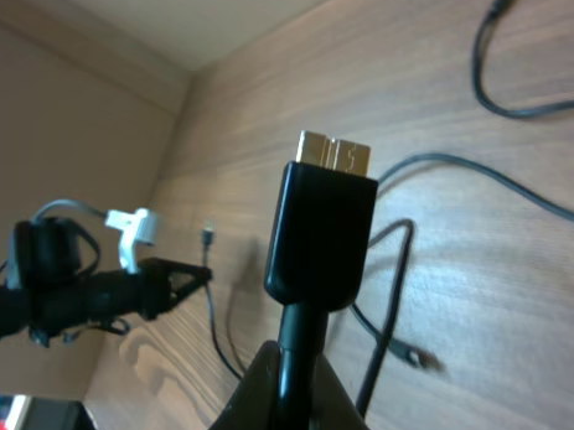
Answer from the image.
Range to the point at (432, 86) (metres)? Looks like 0.398 metres.
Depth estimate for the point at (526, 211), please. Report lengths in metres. Approximately 0.292 metres.
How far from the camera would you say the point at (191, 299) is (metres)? 0.636 metres, roughly.
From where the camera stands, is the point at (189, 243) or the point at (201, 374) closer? The point at (201, 374), I think.
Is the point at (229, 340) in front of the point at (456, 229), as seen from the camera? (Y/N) N.
